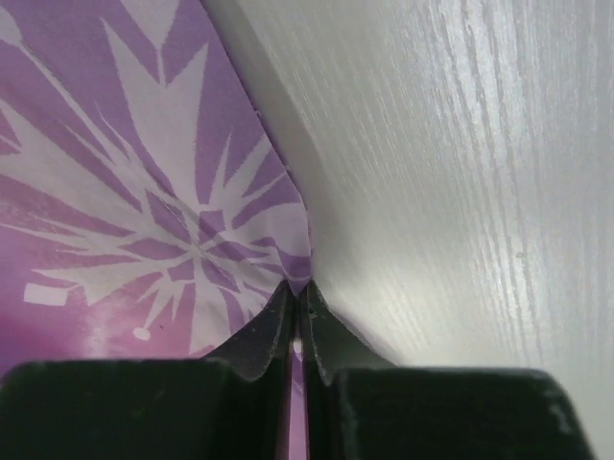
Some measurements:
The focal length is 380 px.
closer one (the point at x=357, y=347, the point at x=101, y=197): the point at x=357, y=347
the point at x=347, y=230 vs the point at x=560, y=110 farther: the point at x=347, y=230
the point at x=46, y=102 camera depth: 10.7 cm
